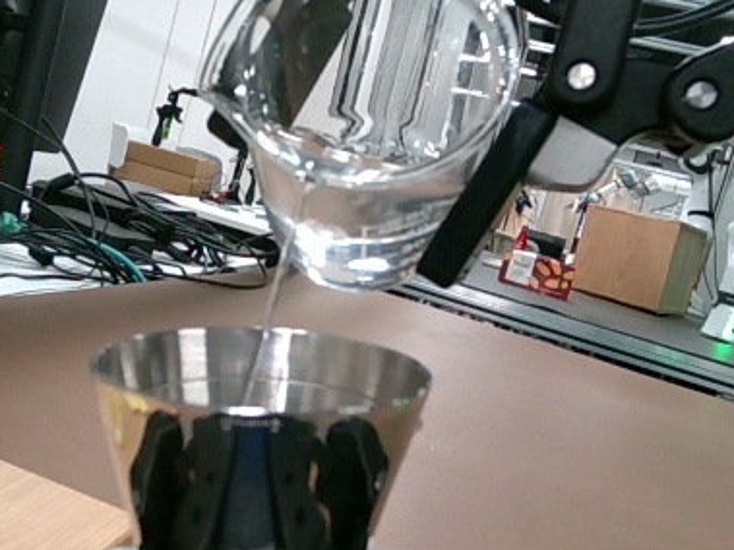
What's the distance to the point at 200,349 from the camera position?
around 5.9 inches
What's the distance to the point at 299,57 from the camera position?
around 7.3 inches
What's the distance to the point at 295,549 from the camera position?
around 3.7 inches
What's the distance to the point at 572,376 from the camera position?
around 40.5 inches
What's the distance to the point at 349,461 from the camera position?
around 3.7 inches
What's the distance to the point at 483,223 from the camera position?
around 8.0 inches
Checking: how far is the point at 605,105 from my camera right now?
around 6.4 inches
